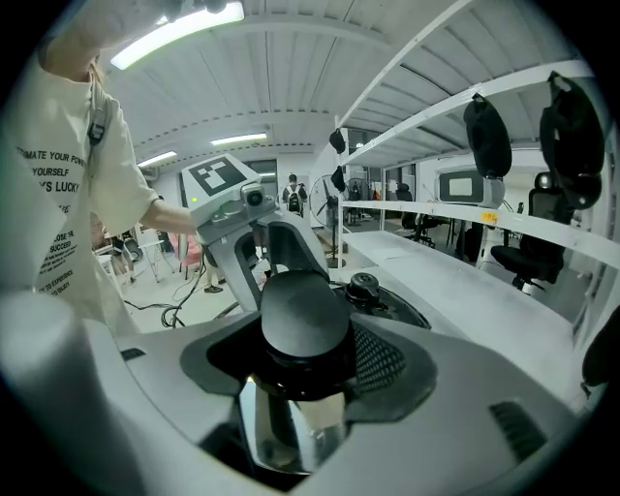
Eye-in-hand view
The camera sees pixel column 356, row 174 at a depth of 476 cm.
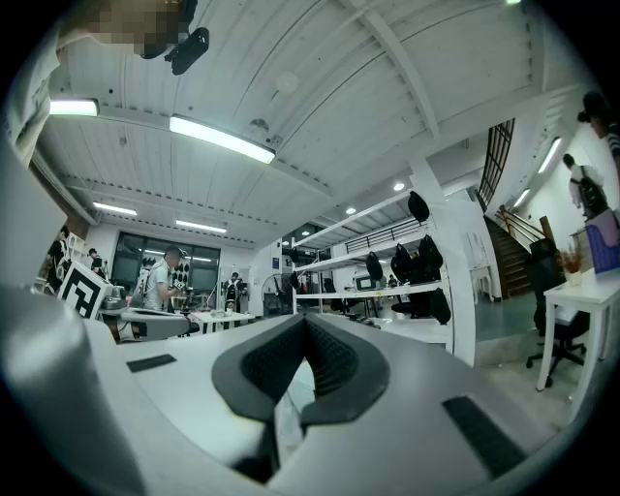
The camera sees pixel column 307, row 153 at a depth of 190 cm.
